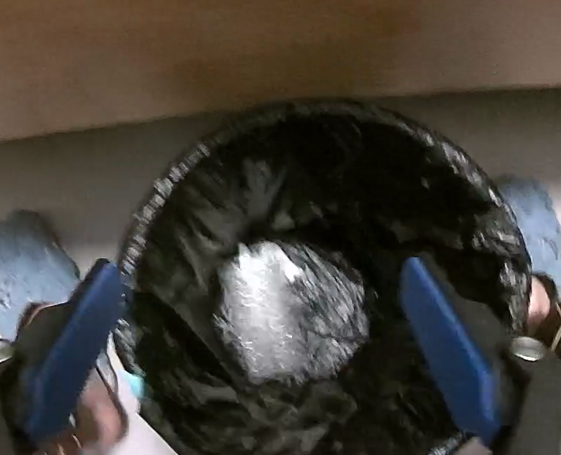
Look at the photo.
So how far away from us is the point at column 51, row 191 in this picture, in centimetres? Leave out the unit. 51.5
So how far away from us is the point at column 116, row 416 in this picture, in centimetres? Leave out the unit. 46.3
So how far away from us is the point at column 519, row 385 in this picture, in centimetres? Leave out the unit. 7.0
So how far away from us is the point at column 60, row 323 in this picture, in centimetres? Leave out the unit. 8.2
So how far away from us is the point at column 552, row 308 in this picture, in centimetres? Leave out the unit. 39.3
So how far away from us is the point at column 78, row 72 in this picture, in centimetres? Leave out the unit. 21.5
